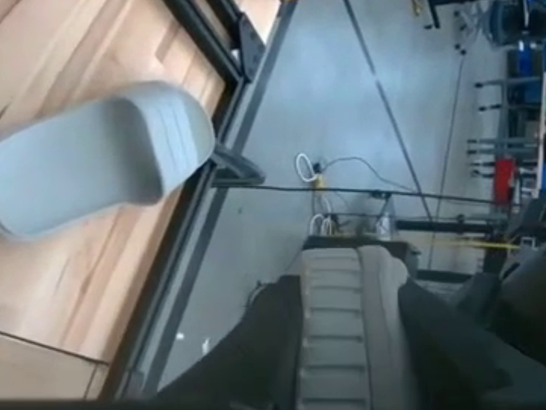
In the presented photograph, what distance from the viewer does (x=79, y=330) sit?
0.448 metres

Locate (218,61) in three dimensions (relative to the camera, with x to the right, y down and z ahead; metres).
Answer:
(-0.064, -0.170, 0.586)

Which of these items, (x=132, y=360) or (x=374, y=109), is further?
(x=374, y=109)

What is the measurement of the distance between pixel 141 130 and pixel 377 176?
135.88 inches

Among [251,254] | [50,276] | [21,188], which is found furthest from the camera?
[251,254]

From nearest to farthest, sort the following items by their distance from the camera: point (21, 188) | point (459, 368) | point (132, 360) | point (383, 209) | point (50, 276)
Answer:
point (459, 368), point (21, 188), point (50, 276), point (132, 360), point (383, 209)

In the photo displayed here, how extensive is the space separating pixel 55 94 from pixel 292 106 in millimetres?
2224

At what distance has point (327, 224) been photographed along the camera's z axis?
2.934m

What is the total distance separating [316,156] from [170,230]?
2.363 metres

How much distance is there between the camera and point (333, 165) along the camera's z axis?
306.3 centimetres

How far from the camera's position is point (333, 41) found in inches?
117.49

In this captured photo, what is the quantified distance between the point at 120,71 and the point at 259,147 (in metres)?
1.860

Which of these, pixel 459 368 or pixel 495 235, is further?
pixel 495 235

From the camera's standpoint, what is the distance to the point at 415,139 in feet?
14.829

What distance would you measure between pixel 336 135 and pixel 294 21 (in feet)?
2.564

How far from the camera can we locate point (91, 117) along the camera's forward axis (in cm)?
41.6

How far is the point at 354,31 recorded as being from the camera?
3.244 metres

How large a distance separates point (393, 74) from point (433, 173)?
159.3cm

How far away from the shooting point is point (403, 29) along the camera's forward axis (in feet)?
13.470

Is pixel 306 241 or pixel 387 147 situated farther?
pixel 387 147

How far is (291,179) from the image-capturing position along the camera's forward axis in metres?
2.599

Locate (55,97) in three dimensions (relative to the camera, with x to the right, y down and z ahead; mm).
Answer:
(-180, -89, 415)

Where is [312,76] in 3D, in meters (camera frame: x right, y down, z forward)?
(0.226, -0.727, 2.769)
